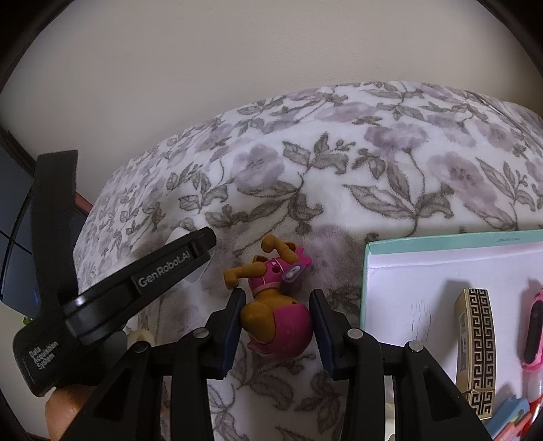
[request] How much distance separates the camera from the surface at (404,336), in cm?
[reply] approx. 9.9cm
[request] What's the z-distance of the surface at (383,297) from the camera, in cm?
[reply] approx. 11.6cm
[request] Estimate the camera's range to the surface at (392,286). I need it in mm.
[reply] approx. 116mm
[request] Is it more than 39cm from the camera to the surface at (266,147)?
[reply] no
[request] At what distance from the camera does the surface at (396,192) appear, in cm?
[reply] approx. 14.5cm
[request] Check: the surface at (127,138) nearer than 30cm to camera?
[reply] no
